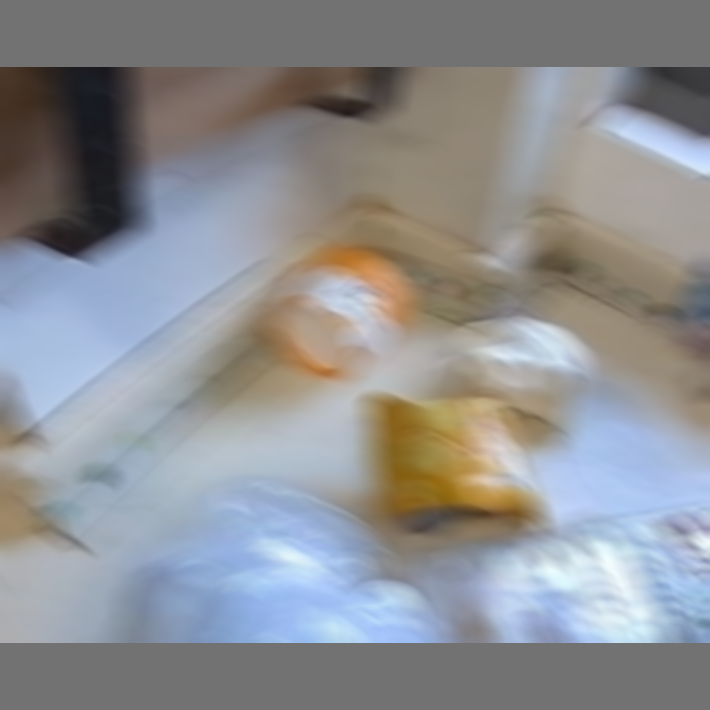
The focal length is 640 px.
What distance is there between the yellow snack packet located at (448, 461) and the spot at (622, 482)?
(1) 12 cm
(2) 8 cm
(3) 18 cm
1
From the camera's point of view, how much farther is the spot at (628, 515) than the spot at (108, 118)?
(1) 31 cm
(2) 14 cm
2
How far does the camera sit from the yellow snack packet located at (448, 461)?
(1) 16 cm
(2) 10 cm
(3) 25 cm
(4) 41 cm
3
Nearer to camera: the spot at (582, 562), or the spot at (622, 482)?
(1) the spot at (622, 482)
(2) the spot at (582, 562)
2
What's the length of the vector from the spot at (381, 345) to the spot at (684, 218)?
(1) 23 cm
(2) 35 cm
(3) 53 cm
1
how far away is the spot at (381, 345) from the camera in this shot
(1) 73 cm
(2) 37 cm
2
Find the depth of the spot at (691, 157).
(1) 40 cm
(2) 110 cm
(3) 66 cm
1
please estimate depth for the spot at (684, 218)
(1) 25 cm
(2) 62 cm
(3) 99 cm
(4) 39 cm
4
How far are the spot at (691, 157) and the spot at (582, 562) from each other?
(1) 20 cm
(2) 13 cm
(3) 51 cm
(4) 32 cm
4
